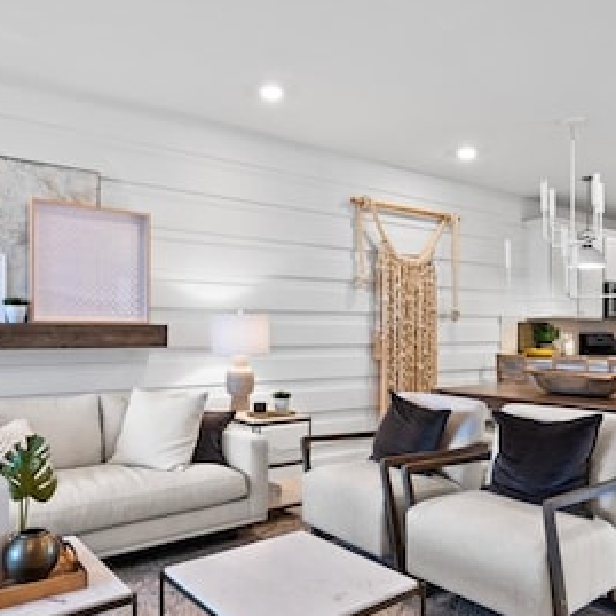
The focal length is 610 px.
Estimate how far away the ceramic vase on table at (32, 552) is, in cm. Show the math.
Opposite edges: (3, 556), (60, 556)
Real size ≈ 17.3 cm
Size in the image = 60 − 3 = 57 px
Distance from the camera = focal length × real size / size in the image = 610 × 17.3 / 57 = 185.1 cm
